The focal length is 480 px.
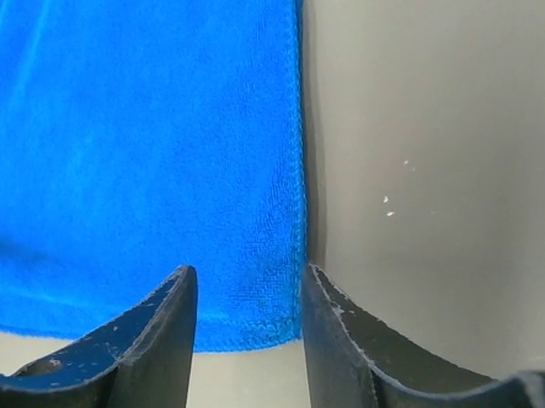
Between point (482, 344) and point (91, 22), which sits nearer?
point (482, 344)

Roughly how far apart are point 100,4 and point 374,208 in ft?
0.626

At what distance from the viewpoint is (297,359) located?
0.630 ft

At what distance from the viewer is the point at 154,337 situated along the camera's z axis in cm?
8.8

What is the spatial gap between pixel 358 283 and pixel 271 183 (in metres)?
0.053

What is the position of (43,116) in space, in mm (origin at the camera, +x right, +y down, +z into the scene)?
(-136, -52, 283)

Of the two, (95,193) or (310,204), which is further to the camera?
(95,193)

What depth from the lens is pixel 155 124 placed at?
23.3 centimetres

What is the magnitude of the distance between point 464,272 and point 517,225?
0.022 m

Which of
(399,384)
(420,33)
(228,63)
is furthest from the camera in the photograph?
(228,63)

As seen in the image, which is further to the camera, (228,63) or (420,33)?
(228,63)

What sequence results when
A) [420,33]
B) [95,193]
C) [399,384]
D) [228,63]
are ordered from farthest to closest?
[95,193] → [228,63] → [420,33] → [399,384]

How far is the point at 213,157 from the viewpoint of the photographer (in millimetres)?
214

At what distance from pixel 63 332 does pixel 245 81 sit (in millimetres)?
176

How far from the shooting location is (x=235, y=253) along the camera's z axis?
20.6 cm

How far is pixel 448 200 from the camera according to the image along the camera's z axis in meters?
0.165

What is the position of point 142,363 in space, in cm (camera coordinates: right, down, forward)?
(-2.1, 2.5, 7.6)

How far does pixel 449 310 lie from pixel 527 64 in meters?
0.083

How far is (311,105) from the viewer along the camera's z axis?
195mm

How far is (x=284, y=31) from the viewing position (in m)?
0.197

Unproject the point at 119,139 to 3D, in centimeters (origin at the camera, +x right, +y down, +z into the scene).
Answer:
(-7.9, -3.3, 24.7)

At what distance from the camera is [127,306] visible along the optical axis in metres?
0.236

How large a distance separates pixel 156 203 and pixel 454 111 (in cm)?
13.8
